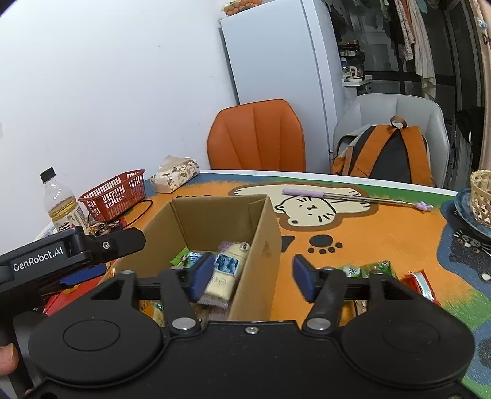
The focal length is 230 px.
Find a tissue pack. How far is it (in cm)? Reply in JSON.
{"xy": [176, 173], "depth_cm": 65.9}
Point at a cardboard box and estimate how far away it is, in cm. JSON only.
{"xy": [215, 233], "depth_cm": 34.6}
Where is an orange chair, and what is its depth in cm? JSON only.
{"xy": [258, 135], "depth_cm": 112.4}
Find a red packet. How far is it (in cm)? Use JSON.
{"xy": [422, 284], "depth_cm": 20.1}
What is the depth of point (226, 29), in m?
0.993
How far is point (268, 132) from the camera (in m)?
1.094
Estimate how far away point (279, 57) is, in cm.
97.0
